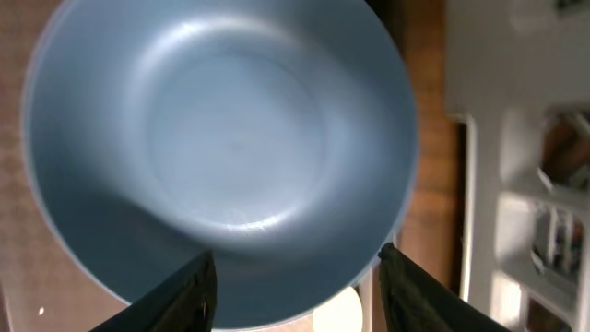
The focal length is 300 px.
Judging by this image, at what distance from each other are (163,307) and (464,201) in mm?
198

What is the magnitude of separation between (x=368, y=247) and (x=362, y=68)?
97mm

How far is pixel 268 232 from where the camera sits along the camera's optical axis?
205 mm

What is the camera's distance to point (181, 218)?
0.675ft

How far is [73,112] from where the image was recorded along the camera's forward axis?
0.554ft

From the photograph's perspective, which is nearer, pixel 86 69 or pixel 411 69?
pixel 86 69

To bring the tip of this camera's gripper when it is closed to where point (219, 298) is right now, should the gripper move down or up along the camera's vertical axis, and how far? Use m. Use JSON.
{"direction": "down", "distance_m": 0.047}

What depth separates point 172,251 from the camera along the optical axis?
0.653ft

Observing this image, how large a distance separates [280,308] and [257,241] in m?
0.050

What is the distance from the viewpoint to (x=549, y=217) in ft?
0.610

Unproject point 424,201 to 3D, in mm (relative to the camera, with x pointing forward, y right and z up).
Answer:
(201, 89, -25)

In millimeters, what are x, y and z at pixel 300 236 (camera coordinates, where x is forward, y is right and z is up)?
(198, 6, -48)

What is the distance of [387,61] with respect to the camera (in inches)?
5.86

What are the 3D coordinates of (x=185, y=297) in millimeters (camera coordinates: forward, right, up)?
(73, -26, -33)

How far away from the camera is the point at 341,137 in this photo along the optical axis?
18.7cm

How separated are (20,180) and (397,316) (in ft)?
0.847

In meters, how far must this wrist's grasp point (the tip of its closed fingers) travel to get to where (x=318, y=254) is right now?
0.093

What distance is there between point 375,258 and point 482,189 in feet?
0.218

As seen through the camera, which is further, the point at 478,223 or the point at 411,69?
the point at 411,69

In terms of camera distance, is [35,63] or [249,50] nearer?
[35,63]

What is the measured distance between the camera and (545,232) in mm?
186

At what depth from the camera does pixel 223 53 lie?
18.9 centimetres

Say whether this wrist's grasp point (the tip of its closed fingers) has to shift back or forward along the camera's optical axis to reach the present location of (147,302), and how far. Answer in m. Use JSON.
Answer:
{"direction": "back", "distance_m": 0.030}

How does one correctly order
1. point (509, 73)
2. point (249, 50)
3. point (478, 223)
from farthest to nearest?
point (249, 50) → point (478, 223) → point (509, 73)

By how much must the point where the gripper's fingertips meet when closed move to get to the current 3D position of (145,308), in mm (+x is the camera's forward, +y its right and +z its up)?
(-32, -31, 5)

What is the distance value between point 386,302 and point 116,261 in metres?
0.165

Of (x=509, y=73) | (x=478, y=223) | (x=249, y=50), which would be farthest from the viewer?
(x=249, y=50)
